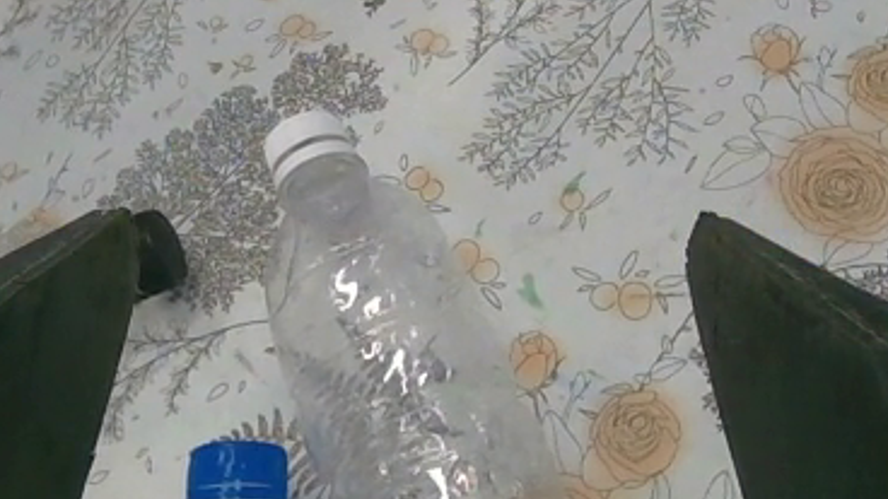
If a tag for the gripper must sit beside it facing away from the blue cap seen at (235,468), should it go on the gripper's left or right side?
=> Right
If the blue cap seen at (235,468) slid a bit rightward in the camera's view, would the room between it and the gripper become smaller or larger?
=> Smaller
Reading the picture downward from its upper edge, which comes last, the white cap seen at (310,136) or the blue cap seen at (235,468)?
=> The blue cap
